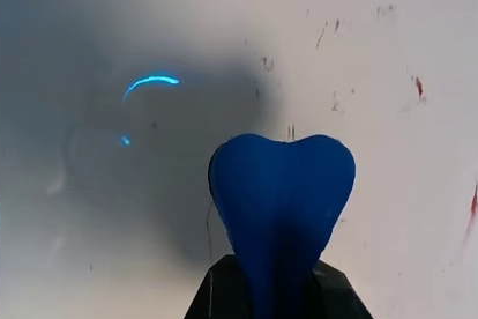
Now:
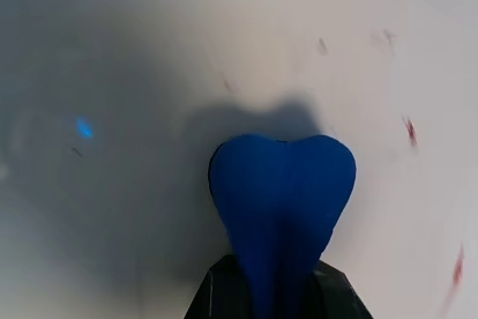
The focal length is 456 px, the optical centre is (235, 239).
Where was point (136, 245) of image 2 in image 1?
[202, 215]
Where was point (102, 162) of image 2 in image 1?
[173, 153]
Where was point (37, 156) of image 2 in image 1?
[127, 153]
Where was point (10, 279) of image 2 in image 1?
[111, 247]
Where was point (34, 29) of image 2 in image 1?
[121, 61]
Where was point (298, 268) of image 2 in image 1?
on the gripper
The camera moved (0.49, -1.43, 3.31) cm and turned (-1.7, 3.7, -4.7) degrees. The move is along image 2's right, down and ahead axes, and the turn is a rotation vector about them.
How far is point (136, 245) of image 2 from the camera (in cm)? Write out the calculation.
Match in image 1: (202, 215)
Lens distortion: small
With the camera's turn undone = (202, 215) rotated by (1.7, -3.7, 4.7) degrees = (175, 197)
Parallax in y = 197 - 245 = -48 px
Pixels from centre = 197 - 239 = -42 px
Depth = (focal length * move down - pixels from centre * move ahead) / parallax = (456 * (-1.43) - (-42) * 3.31) / (-48) = (-652.08 - (-139.02)) / (-48) = -513.06 / (-48) = 10.7 cm
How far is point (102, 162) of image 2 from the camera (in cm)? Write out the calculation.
Match in image 1: (173, 153)
Lens distortion: small
With the camera's turn undone = (173, 153) rotated by (1.7, -3.7, 4.7) degrees = (150, 132)
Parallax in x = 150 - 102 = 48 px
Pixels from centre = 150 - 235 = -85 px
Depth = (focal length * move right - pixels from centre * move ahead) / parallax = (456 * 0.49 - (-85) * 3.31) / 48 = (223.44 - (-281.35)) / 48 = 504.79 / 48 = 10.5 cm
